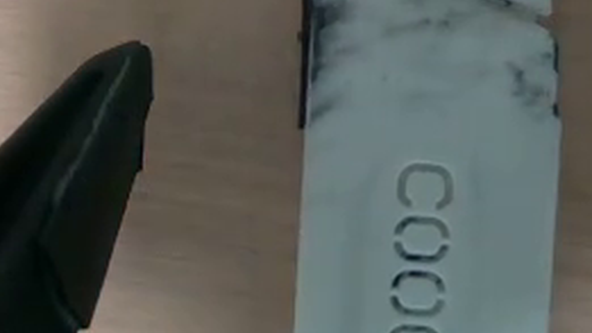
**Can you tell how far pixel (x=173, y=109) is from the camera?
Options: 9.4 cm | 17.1 cm | 55.7 cm | 30.8 cm**
17.1 cm

**What's the depth to pixel (x=257, y=84)?
Options: 16.9 cm | 9.4 cm**
16.9 cm

**Tell me the distance between the camera and pixel (x=441, y=270).
Options: 14.8 cm | 7.0 cm | 31.1 cm**
14.8 cm

**how much deeper in the frame is pixel (x=289, y=30) than pixel (x=479, y=14)
Options: 3.7 cm | 2.4 cm**
2.4 cm

**Distance between pixel (x=441, y=270) and pixel (x=289, y=30) please
Options: 2.2 cm | 1.3 cm | 6.3 cm | 3.7 cm**
6.3 cm

**Tell me if pixel (x=574, y=84) is nearer to the camera than 20 cm.
Options: Yes | No**
Yes

